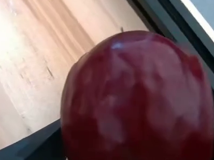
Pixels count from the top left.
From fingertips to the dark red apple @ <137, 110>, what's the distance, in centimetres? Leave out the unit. 5.3
